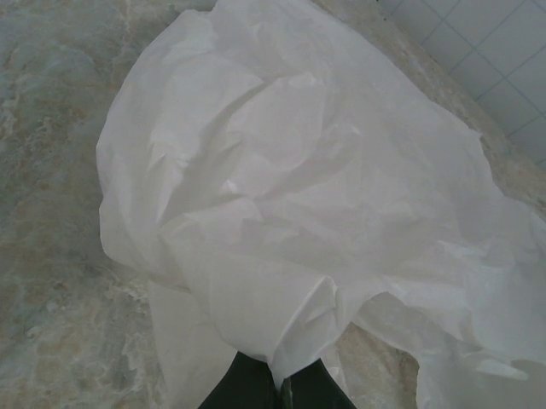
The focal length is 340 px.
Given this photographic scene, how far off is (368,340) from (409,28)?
55.5 centimetres

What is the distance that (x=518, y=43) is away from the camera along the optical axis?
0.490 meters

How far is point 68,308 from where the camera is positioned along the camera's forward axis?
8.11 inches

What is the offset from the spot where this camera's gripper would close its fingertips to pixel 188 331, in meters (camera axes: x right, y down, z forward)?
(-0.057, 0.051, 0.126)

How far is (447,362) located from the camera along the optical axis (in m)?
0.279

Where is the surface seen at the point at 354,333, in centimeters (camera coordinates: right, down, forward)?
(6.6, 10.2, 26.6)

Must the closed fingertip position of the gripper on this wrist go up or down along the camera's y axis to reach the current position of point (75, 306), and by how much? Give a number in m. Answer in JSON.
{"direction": "down", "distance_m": 0.030}

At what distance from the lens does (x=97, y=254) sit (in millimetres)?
226

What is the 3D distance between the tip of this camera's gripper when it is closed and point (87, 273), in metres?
0.174

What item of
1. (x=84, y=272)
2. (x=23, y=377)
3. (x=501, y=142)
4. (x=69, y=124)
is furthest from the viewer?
(x=501, y=142)

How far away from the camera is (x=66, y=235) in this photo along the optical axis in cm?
22.4

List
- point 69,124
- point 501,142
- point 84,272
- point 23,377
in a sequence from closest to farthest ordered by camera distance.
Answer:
point 23,377
point 84,272
point 69,124
point 501,142

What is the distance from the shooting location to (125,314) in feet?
0.708

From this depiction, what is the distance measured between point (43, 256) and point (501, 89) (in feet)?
2.102

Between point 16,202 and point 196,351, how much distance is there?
0.514 ft

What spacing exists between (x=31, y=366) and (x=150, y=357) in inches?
2.50

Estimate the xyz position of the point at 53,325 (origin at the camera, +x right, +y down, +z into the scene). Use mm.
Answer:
(-132, 72, 199)

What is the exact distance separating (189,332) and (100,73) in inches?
9.18

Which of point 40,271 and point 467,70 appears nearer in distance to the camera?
point 40,271

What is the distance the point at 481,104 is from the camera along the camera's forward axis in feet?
1.819

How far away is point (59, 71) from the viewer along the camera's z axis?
27.8 centimetres

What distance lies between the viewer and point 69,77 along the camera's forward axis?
278 mm

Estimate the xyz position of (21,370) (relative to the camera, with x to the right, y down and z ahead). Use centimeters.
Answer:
(-14.0, 9.2, 18.6)

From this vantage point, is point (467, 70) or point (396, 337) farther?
point (467, 70)

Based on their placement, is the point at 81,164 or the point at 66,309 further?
the point at 81,164

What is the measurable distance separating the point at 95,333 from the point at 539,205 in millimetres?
527

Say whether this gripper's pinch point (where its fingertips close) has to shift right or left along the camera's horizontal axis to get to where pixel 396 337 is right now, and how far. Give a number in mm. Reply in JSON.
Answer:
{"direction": "right", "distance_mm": 99}
